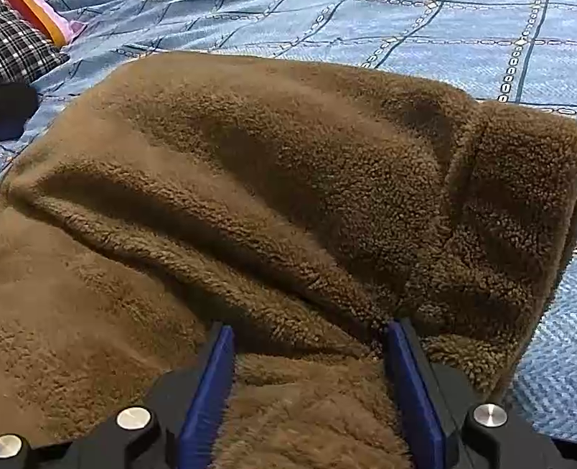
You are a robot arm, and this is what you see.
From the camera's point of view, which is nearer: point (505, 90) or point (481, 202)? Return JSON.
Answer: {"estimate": "point (481, 202)"}
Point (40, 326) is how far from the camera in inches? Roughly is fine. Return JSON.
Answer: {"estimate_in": 5}
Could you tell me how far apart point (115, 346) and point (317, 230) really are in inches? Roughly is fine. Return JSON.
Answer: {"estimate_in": 3}
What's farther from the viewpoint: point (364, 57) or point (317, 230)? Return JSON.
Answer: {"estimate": "point (364, 57)"}
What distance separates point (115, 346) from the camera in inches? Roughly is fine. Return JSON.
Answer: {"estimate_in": 5}
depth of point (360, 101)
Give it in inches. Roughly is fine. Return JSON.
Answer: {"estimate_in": 6}
